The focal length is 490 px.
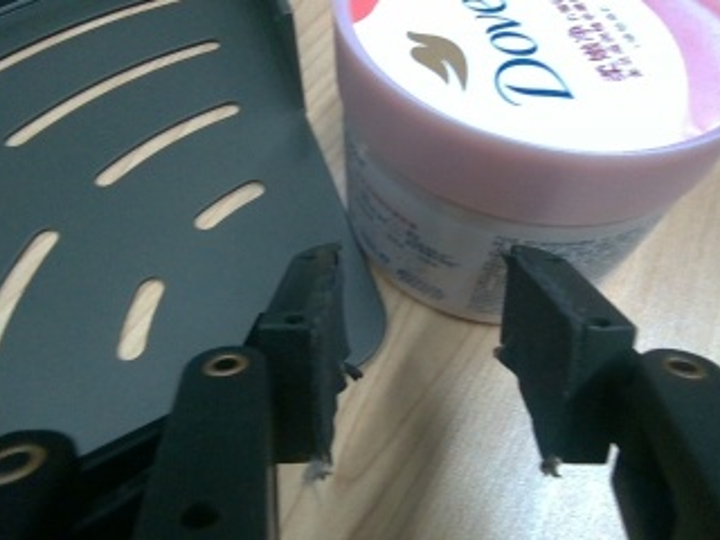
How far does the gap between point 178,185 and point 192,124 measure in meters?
0.030

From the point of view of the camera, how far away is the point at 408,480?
120 millimetres

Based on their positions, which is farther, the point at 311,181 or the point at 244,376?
the point at 311,181

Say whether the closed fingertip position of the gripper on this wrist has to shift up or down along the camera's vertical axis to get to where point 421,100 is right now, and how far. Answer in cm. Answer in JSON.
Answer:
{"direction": "up", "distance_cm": 4.0}

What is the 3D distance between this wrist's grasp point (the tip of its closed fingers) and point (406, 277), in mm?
26

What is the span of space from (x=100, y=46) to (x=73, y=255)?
103mm

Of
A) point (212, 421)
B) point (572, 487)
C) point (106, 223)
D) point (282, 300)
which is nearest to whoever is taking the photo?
point (212, 421)

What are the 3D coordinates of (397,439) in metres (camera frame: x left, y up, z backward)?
(-0.010, -0.044, -0.125)

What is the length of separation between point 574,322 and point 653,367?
0.012m

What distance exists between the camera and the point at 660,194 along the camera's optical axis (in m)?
0.094

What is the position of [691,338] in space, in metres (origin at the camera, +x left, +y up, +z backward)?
(-0.098, -0.020, -0.139)

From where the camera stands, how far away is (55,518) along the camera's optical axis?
2.16 inches

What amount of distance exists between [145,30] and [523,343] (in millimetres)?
206

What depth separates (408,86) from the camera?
0.310 ft

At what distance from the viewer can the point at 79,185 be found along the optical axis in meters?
0.167

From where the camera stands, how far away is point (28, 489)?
5.4 cm

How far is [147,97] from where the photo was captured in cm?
18.9

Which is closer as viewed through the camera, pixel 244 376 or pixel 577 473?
pixel 244 376

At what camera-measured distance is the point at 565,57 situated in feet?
0.324

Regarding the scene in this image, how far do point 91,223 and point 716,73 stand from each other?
17.2 centimetres

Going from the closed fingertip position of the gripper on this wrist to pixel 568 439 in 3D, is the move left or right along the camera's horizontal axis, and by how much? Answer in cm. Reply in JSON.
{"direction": "right", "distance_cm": 1.9}

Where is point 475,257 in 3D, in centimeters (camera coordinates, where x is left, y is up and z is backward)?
(-2.8, 0.3, -11.6)

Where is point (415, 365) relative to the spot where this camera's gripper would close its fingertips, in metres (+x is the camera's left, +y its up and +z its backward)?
(-0.001, -0.019, -0.022)

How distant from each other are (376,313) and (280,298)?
0.198ft

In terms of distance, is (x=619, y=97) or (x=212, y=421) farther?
(x=619, y=97)

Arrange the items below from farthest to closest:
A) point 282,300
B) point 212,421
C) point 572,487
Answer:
point 572,487
point 282,300
point 212,421

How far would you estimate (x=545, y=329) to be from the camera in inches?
3.20
